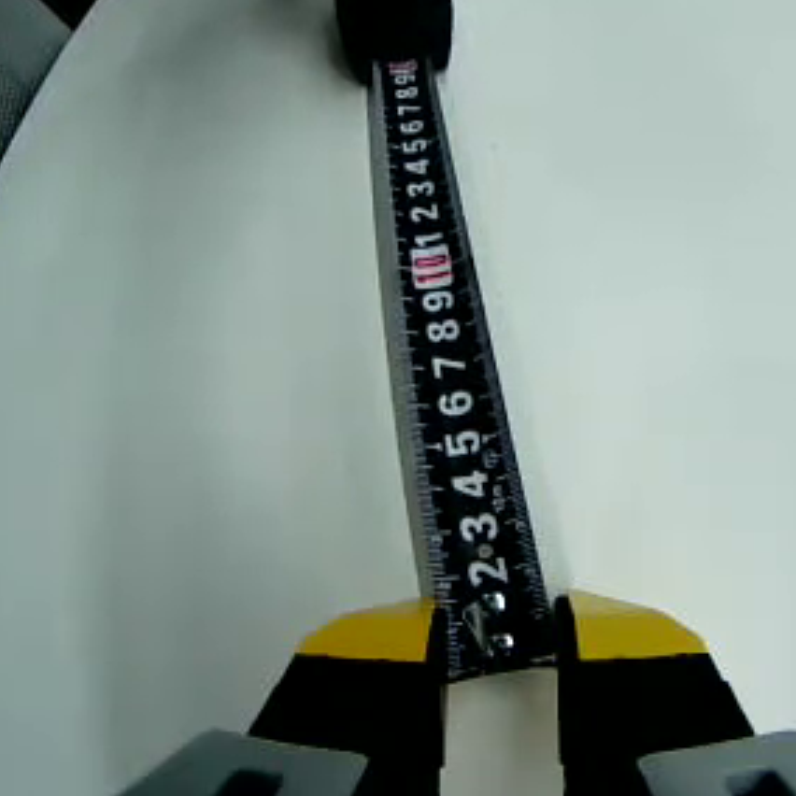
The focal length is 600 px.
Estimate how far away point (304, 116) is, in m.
0.213
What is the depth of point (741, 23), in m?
0.244
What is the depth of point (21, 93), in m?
0.261
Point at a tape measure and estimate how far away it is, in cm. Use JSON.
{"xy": [458, 461], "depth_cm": 13.2}
